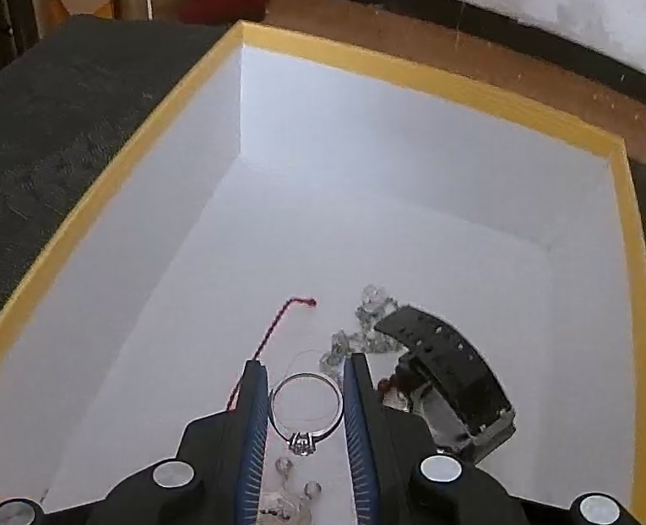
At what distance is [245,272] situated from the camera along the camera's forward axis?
1.004 feet

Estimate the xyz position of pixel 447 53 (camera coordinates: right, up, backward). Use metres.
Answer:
(0.365, 0.596, -1.378)

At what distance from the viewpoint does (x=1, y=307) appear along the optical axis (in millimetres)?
268

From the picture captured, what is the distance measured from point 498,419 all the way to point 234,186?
0.741ft

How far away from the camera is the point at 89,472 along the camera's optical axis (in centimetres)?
22.2

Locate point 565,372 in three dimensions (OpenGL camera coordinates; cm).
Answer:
(13.9, -6.3, -26.9)

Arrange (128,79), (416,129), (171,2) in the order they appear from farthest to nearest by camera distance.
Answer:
(171,2)
(128,79)
(416,129)

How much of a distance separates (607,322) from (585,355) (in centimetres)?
2.6

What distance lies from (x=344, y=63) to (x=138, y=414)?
0.223 metres

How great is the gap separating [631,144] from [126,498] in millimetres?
1546

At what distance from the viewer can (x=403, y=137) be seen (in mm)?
310

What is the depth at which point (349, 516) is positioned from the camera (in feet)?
0.761

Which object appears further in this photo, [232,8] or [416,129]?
[232,8]

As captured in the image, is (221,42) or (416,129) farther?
(416,129)

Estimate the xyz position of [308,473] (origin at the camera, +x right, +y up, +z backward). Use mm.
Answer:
(-6, -104, -243)

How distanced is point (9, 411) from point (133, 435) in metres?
0.082

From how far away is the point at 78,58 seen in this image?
42.3 cm

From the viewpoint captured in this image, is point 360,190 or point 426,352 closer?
point 426,352

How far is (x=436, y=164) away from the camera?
32.0cm

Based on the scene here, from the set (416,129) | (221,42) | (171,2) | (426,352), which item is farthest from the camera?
(171,2)

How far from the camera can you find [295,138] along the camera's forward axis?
33.7 cm

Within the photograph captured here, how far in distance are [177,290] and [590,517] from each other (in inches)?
10.20

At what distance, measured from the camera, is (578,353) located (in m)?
0.257
